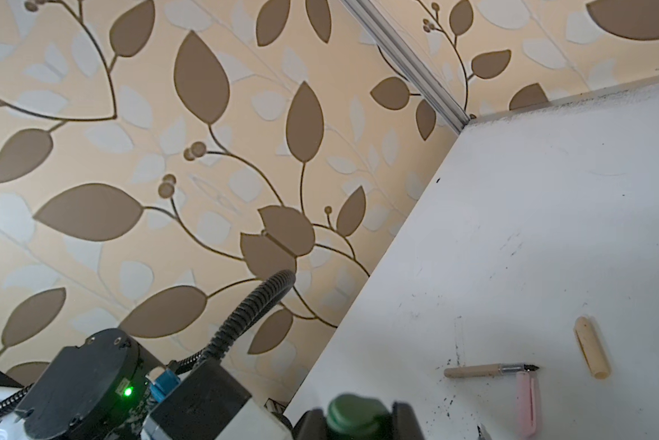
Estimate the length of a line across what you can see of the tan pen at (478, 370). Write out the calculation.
Actual size ≈ 11.7 cm
Edges: (443, 373), (539, 367)
Size in the image = √((539 − 443)² + (373 − 367)²) = 96 px
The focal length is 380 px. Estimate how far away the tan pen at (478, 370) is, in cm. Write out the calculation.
Depth = focal length × actual size / size in the image = 380 × 11.7 / 96 = 46.3 cm
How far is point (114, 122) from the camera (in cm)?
65.6
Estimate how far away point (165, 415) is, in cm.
13.7
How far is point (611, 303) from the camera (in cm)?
37.8
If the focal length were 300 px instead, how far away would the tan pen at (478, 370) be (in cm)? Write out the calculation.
Depth = focal length × actual size / size in the image = 300 × 11.7 / 96 = 36.6 cm
